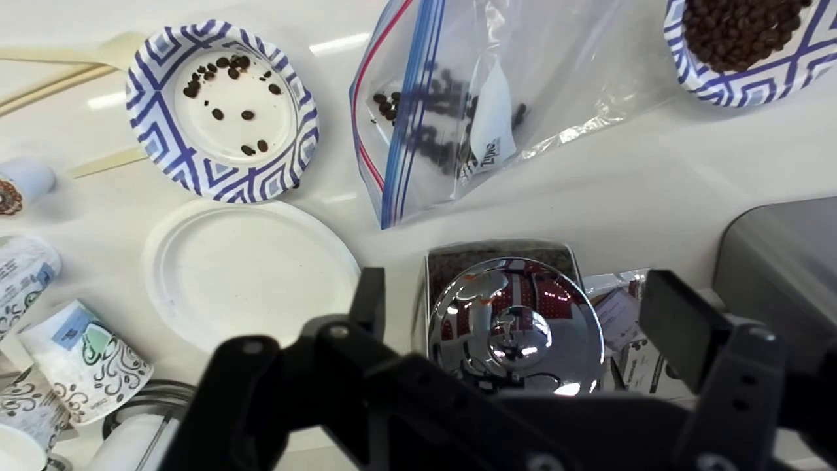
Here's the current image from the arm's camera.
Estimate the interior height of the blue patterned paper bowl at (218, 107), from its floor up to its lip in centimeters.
3.6
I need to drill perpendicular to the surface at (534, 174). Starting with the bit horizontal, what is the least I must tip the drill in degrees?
90
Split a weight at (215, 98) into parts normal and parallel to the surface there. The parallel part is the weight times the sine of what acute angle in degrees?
1
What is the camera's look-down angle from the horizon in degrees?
59
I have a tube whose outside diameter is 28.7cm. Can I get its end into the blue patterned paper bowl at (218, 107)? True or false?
false
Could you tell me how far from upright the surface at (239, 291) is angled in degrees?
89
